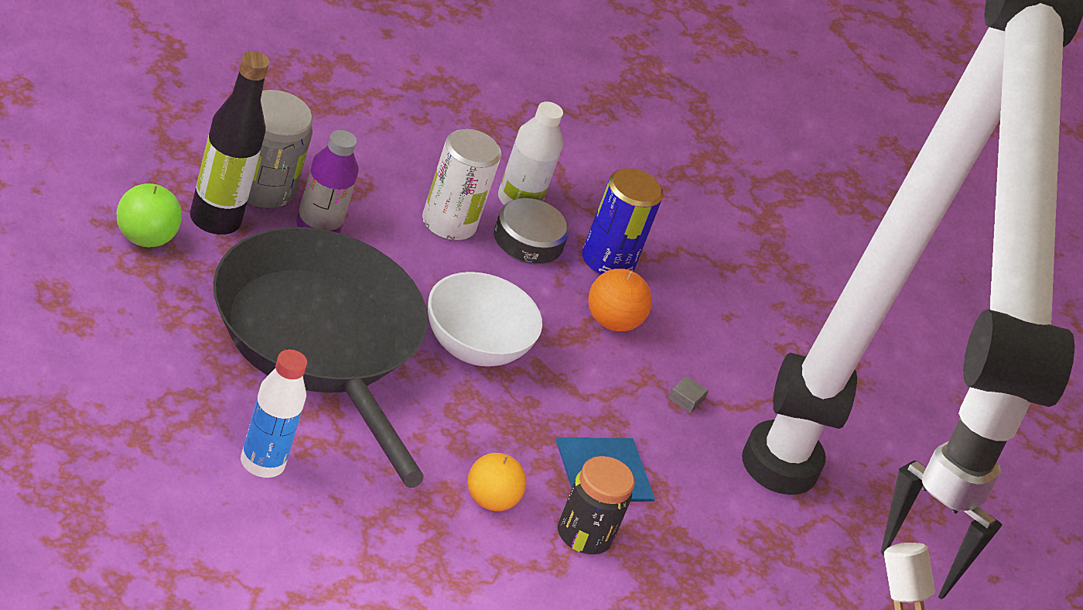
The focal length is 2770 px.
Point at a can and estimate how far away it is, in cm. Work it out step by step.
Location: (461, 184)
Opposite edges: (443, 237), (479, 131)
Size in the image = sqrt((479 - 443)^2 + (237 - 131)^2) = 112 px
Physical size ≈ 13.3 cm
Distance from the camera = focal length * physical size / size in the image = 2770 * 13.3 / 112 = 328.9 cm
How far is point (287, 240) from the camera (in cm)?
311.1
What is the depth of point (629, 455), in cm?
304.8
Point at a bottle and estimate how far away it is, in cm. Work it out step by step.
Location: (232, 152)
Opposite edges: (208, 135), (260, 149)
Size in the image = sqrt((260 - 208)^2 + (149 - 135)^2) = 54 px
Physical size ≈ 5.9 cm
Distance from the camera = focal length * physical size / size in the image = 2770 * 5.9 / 54 = 302.6 cm
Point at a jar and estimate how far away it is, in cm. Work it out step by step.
Location: (281, 149)
Opposite edges: (274, 207), (289, 93)
Size in the image = sqrt((289 - 274)^2 + (207 - 93)^2) = 115 px
Physical size ≈ 13.2 cm
Distance from the camera = focal length * physical size / size in the image = 2770 * 13.2 / 115 = 317.9 cm
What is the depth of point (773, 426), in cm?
306.7
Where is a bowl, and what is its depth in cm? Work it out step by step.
Location: (483, 318)
Opposite edges: (429, 301), (537, 338)
Size in the image = sqrt((537 - 429)^2 + (338 - 301)^2) = 114 px
Physical size ≈ 12.8 cm
Distance from the camera = focal length * physical size / size in the image = 2770 * 12.8 / 114 = 311.0 cm
